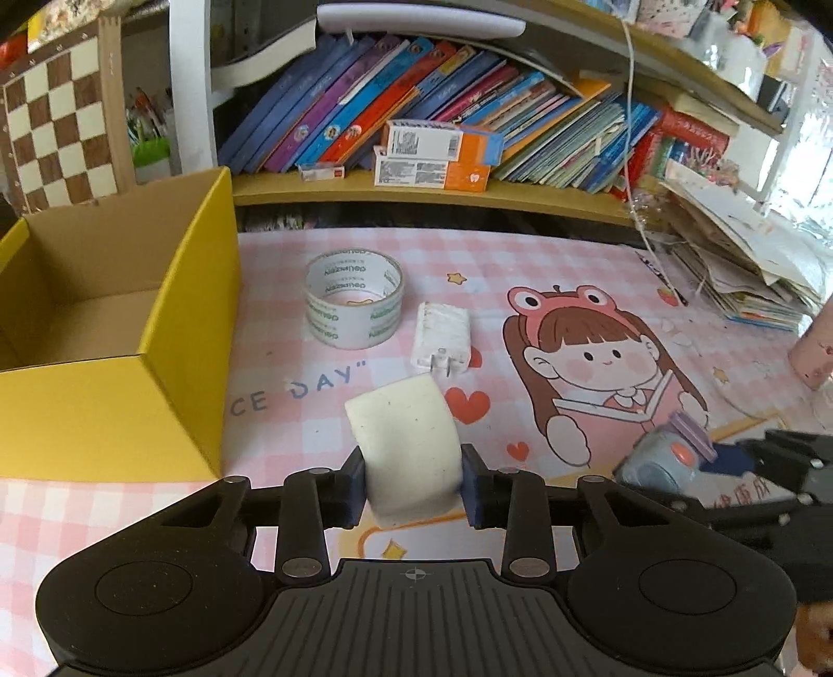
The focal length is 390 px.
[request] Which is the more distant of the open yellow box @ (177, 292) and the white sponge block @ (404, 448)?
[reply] Looks like the open yellow box.
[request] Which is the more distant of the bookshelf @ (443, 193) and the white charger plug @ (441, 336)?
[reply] Looks like the bookshelf.
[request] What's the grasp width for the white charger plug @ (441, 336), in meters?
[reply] 0.043 meters
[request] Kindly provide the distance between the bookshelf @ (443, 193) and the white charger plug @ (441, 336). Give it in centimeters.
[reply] Looks like 24.5 centimeters.
